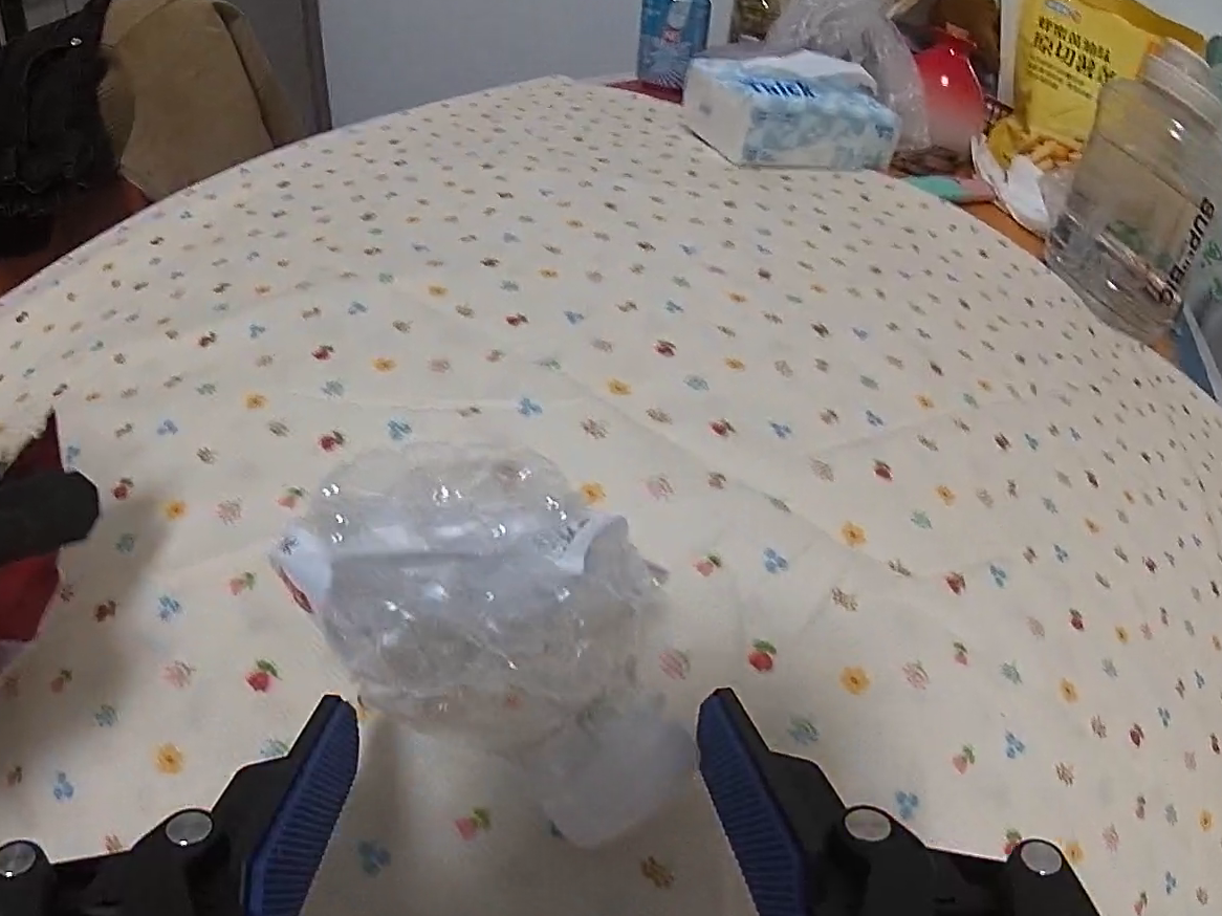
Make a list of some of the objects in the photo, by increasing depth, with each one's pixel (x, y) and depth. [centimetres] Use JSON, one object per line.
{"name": "clear plastic bag", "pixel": [474, 596], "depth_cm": 11.2}
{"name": "blue tissue pack", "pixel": [753, 111], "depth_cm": 32.1}

